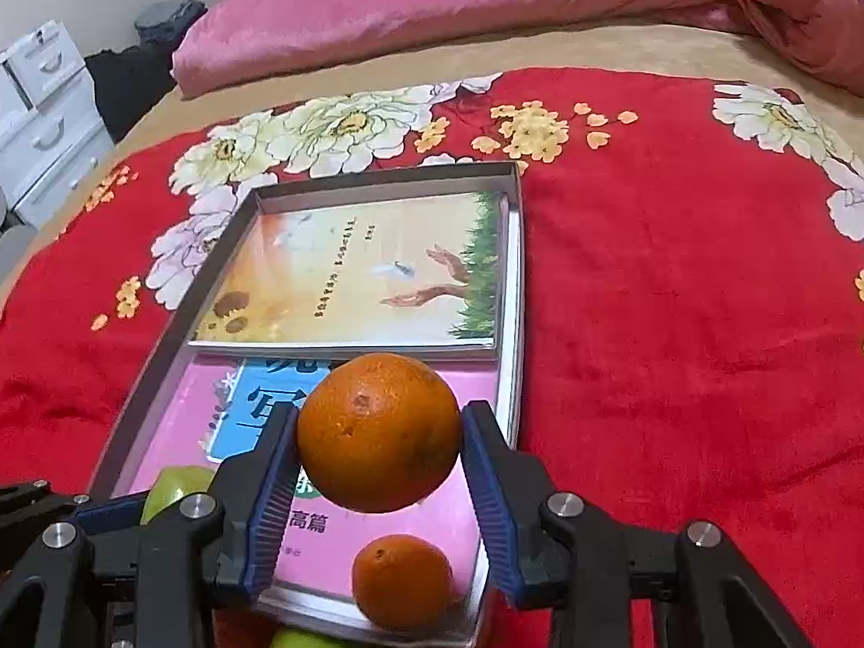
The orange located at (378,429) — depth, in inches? 4 inches
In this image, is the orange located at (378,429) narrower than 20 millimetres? no
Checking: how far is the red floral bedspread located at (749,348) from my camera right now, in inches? 8 inches
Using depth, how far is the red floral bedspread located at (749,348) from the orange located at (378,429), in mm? 215 millimetres
